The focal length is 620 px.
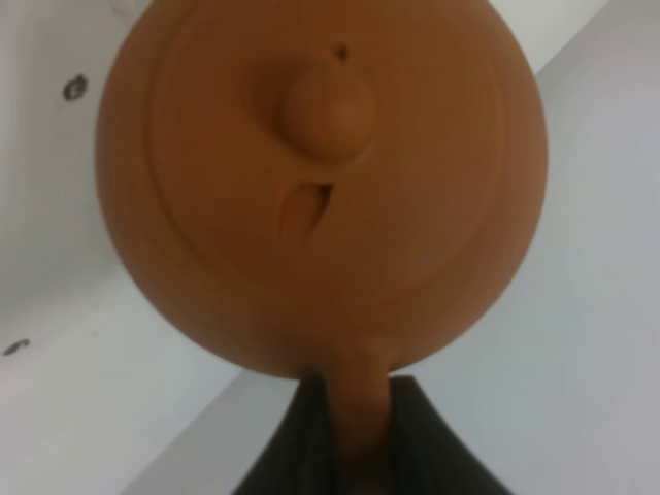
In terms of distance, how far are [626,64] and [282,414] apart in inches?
15.02

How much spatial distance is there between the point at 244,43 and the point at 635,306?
0.390 m

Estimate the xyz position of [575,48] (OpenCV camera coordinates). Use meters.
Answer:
(0.202, -0.165, 0.513)

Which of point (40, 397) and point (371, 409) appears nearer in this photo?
point (371, 409)

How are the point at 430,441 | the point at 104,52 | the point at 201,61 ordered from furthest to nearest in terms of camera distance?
1. the point at 104,52
2. the point at 201,61
3. the point at 430,441

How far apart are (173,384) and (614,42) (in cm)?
43.0

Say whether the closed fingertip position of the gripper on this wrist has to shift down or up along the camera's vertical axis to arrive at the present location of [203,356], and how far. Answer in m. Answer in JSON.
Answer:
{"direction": "down", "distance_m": 0.030}

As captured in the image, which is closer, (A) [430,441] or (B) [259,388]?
(A) [430,441]

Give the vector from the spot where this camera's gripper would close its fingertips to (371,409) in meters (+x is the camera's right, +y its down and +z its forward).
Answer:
(0.002, -0.005, -0.018)

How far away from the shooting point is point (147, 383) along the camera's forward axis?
1.068 ft

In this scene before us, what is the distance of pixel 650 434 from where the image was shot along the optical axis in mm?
399

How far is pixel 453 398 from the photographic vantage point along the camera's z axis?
1.402 ft

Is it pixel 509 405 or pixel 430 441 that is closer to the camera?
pixel 430 441

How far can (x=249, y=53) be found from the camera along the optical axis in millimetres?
123

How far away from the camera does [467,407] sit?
1.389 ft

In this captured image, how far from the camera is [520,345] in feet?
1.422

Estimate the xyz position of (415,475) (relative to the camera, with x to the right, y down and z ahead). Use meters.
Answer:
(0.012, 0.031, 0.086)

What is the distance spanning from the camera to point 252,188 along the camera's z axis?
11.9 cm

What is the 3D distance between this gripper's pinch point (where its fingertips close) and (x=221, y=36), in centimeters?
7.7

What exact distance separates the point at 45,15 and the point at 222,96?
0.056 m

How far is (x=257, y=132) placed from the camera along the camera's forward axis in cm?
12.1

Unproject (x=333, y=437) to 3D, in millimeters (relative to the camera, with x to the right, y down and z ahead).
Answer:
(1, 31, 102)

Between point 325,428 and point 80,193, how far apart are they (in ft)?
0.427

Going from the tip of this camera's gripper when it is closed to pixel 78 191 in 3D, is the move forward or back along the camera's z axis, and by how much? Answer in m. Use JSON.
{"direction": "forward", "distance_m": 0.072}

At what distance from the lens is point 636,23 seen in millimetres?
511

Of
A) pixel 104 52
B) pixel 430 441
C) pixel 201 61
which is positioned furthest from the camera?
pixel 104 52

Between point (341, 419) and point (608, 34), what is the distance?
1.676 ft
